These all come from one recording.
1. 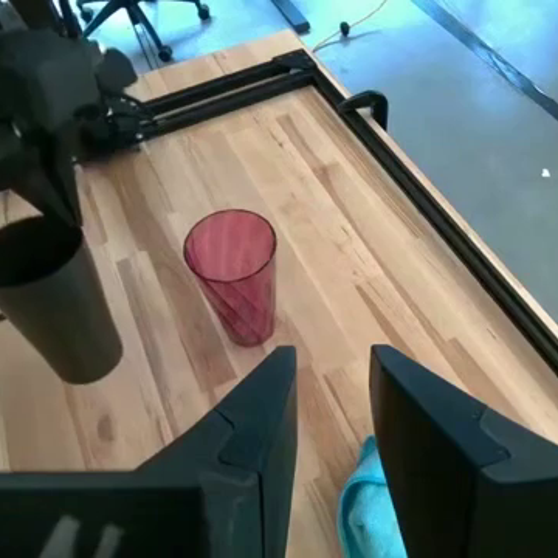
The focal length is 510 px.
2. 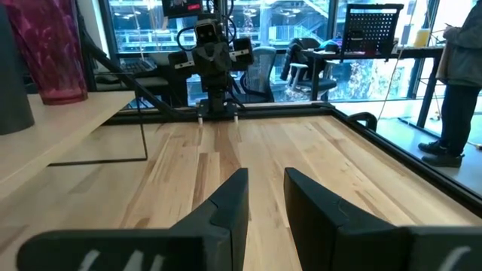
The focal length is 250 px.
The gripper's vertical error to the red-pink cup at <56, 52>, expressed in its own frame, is 4.7 cm up.
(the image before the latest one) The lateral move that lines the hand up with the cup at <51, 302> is 18.2 cm left.
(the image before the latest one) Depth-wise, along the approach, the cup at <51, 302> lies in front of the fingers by 23.3 cm.
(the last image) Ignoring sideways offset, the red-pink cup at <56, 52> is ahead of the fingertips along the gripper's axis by 28.3 cm.
